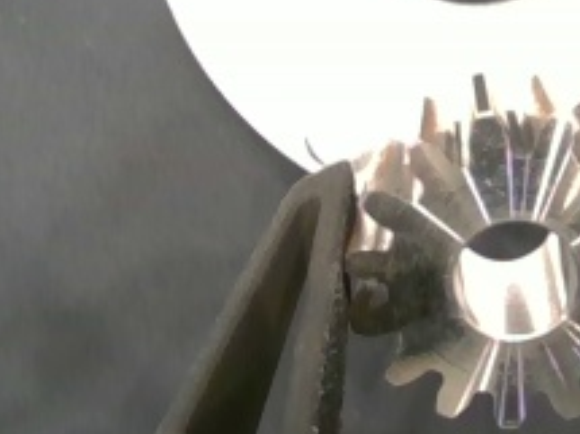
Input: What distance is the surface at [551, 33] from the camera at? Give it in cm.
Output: 17.1 cm.
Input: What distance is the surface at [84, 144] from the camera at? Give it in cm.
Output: 20.7 cm.
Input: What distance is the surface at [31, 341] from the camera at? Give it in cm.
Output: 22.2 cm.
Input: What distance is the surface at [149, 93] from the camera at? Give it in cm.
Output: 20.1 cm.
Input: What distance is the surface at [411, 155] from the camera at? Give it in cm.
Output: 10.4 cm.
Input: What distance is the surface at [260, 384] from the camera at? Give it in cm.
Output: 9.1 cm.
